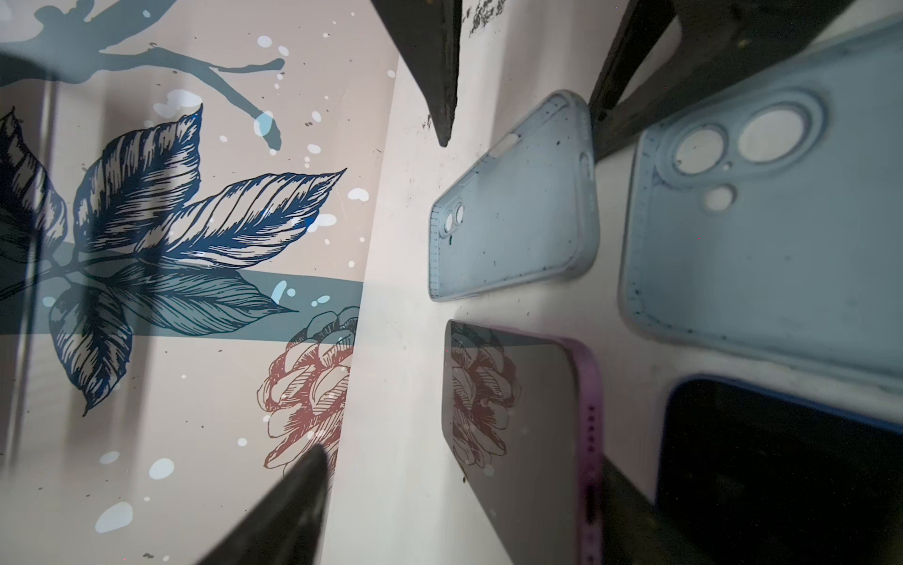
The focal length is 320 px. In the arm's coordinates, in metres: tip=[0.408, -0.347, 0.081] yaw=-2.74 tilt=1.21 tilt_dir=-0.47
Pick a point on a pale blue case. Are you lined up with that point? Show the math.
Pale blue case: at (525, 234)
Where the gripper would land, going straight down: (594, 439)
Gap right in the image ≈ -0.021 m
Gap up in the image ≈ 0.093 m
Image right, in the arm's axes = (cos(yaw), sin(yaw)) = (cos(-2.74), sin(-2.74)) = (-0.920, -0.391)
Image up, in the arm's axes = (-sin(yaw), cos(yaw)) = (0.391, -0.920)
Move = gap right × image right + gap up × image up = -0.021 × (-0.920, -0.391) + 0.093 × (0.391, -0.920) = (0.056, -0.077) m
New position = tip + move = (0.408, -0.347) + (0.056, -0.077) = (0.464, -0.424) m
Length of the move = √(0.056² + (-0.077)²) = 0.095 m
Lined up (within 0.02 m)? 0.095 ≥ 0.02, so no
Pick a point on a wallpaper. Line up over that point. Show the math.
Wallpaper: at (195, 120)
Where the gripper would land, going straight down: (594, 439)
Gap right in the image ≈ -0.298 m
Gap up in the image ≈ 0.291 m
Image right, in the arm's axes = (cos(yaw), sin(yaw)) = (cos(-2.74), sin(-2.74)) = (-0.920, -0.391)
Image up, in the arm's axes = (-sin(yaw), cos(yaw)) = (0.391, -0.920)
Move = gap right × image right + gap up × image up = -0.298 × (-0.920, -0.391) + 0.291 × (0.391, -0.920) = (0.388, -0.151) m
New position = tip + move = (0.408, -0.347) + (0.388, -0.151) = (0.796, -0.498) m
Length of the move = √(0.388² + (-0.151)²) = 0.416 m
Lined up before the move (within 0.02 m)? 0.416 ≥ 0.02, so no
